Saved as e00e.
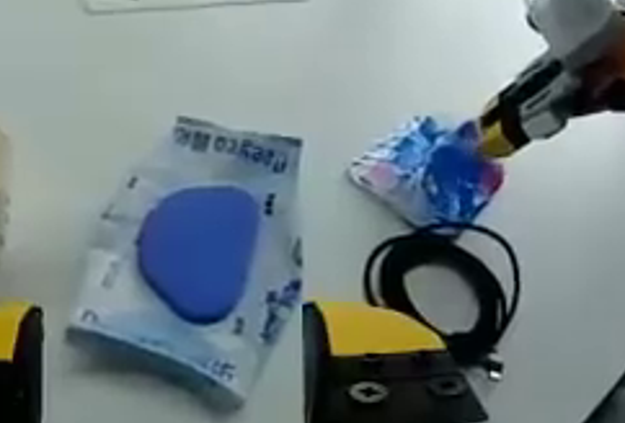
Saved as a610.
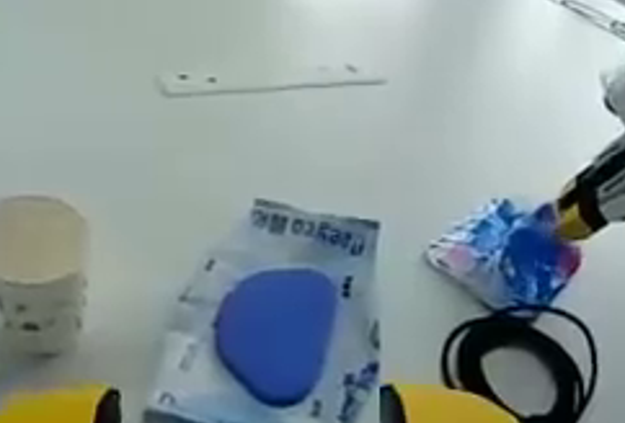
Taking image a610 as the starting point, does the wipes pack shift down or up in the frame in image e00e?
Up
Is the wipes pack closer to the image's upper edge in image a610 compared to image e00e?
No
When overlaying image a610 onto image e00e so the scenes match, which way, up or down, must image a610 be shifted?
Up
